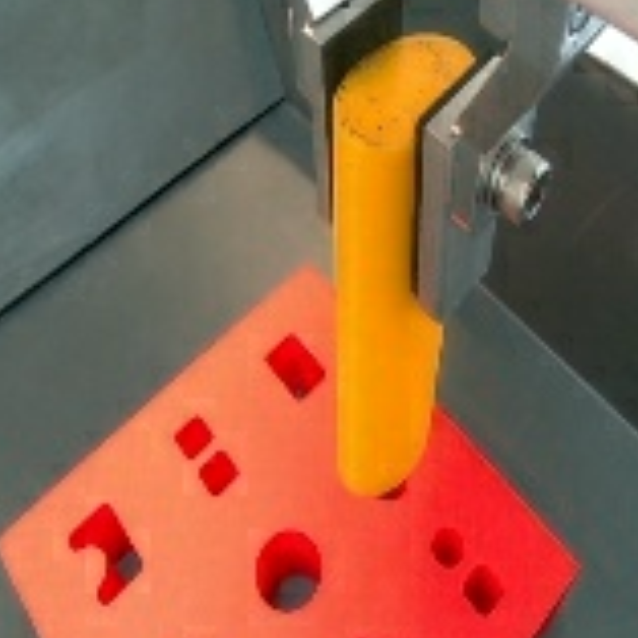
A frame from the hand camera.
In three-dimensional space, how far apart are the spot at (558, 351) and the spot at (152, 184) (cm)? 34.3
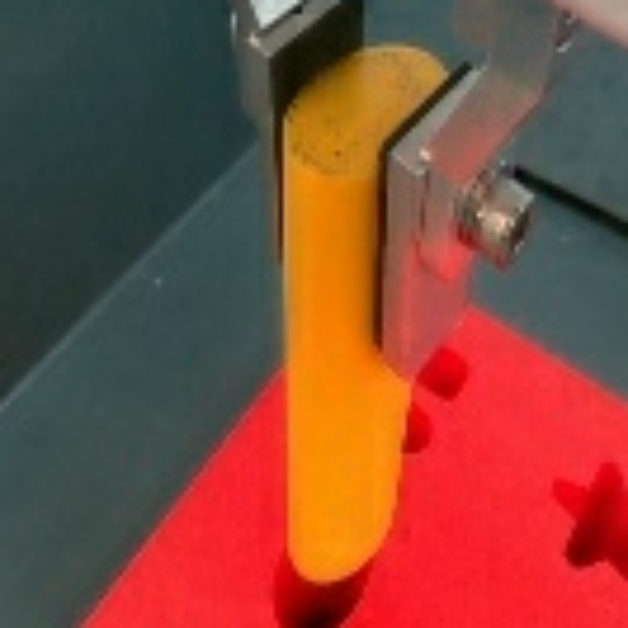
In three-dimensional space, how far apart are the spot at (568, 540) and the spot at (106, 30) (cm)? 24.8
